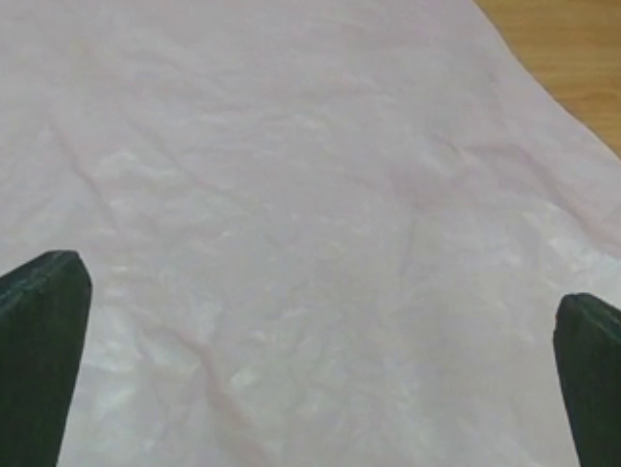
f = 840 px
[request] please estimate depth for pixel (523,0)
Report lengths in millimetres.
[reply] That's 547mm.
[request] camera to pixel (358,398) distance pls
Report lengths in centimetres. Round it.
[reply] It's about 42cm away.
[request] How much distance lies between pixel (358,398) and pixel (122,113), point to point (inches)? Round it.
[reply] 8in
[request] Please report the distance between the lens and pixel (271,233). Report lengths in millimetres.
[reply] The depth is 443mm.
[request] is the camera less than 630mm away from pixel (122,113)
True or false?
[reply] True
